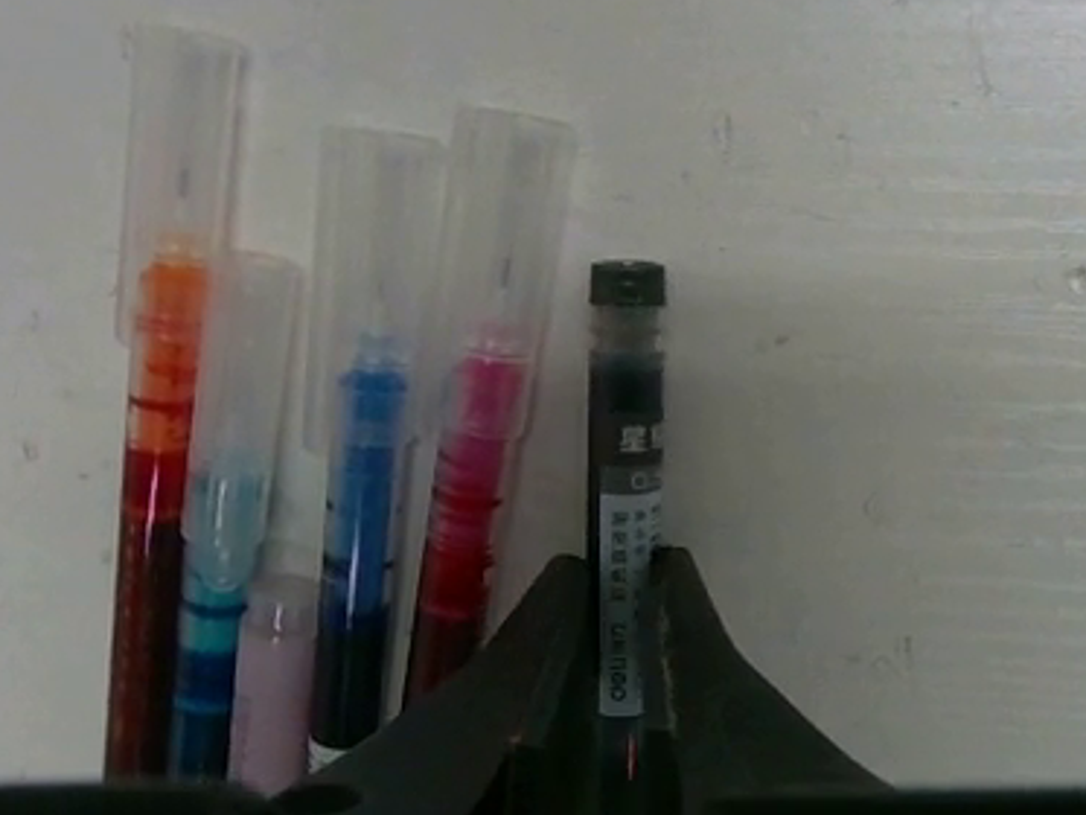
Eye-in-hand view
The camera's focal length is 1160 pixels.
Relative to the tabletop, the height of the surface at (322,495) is 0 mm.
